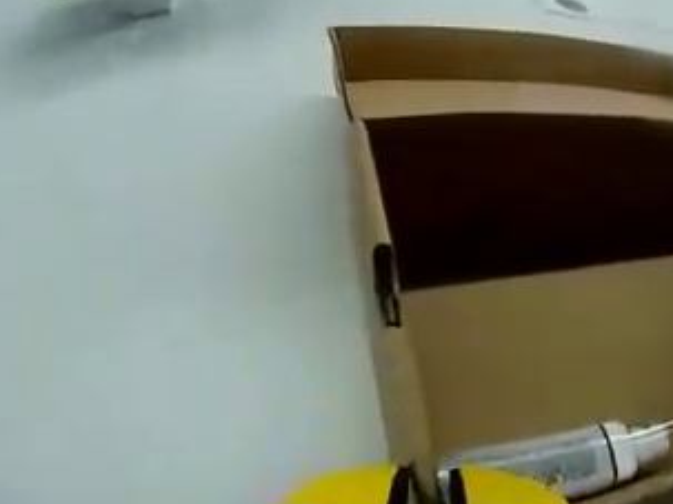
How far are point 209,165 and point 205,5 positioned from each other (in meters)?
0.274

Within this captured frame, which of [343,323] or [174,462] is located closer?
[174,462]

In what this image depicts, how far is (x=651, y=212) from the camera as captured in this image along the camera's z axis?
9.00 inches

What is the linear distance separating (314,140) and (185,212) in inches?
3.84

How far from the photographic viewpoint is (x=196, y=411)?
207 mm

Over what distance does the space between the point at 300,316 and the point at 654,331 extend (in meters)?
0.191

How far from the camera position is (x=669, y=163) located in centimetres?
20.4

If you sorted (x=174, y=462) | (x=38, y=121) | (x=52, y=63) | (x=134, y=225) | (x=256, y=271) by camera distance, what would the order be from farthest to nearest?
(x=52, y=63) > (x=38, y=121) > (x=134, y=225) > (x=256, y=271) > (x=174, y=462)

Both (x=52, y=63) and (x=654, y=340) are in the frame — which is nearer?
(x=654, y=340)

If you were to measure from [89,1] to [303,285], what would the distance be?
0.563 m

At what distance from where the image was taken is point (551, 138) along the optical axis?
192mm

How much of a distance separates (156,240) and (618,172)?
0.261m

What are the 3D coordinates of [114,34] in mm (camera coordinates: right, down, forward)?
(-257, -233, 437)

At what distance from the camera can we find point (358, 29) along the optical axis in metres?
0.298

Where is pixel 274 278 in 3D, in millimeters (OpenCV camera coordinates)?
(-33, 14, 247)

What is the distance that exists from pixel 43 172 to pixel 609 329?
40.2 cm

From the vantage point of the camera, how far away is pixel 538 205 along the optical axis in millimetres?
220

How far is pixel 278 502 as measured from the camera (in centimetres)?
18.1

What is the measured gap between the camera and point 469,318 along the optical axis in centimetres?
22.4

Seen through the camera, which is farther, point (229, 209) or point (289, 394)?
point (229, 209)

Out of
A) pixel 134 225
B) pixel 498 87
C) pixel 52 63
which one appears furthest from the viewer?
pixel 52 63

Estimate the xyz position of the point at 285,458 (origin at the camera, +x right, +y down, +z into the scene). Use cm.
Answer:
(-2.6, 9.0, 19.2)

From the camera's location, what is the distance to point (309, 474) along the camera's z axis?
7.41 inches
